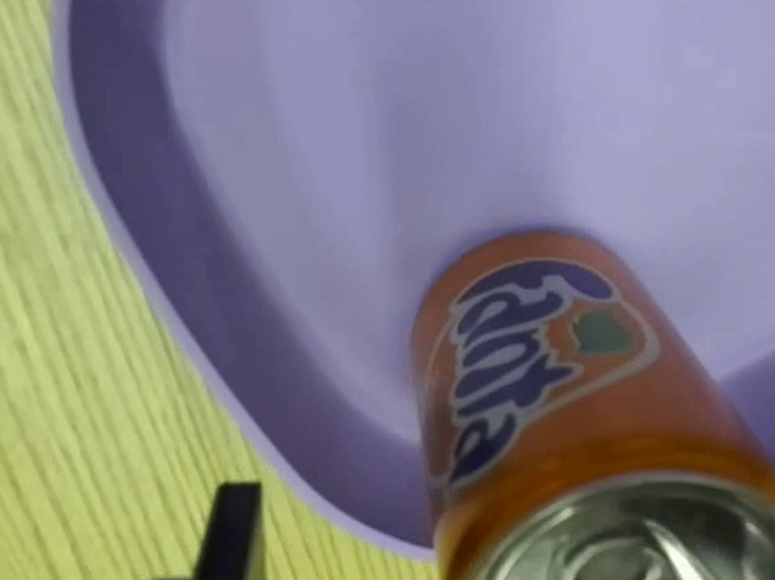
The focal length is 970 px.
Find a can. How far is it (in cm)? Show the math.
Location: (631, 564)
Endpoints: (430, 500), (767, 457)
Size in the image = sqrt((767 - 430)**2 + (500 - 457)**2) = 340 px
Actual size ~ 5.2 cm
Depth = focal length * actual size / size in the image = 970 * 5.2 / 340 = 14.8 cm
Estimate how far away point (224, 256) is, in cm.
22.1
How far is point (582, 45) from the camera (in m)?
0.203
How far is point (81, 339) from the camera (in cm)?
24.1
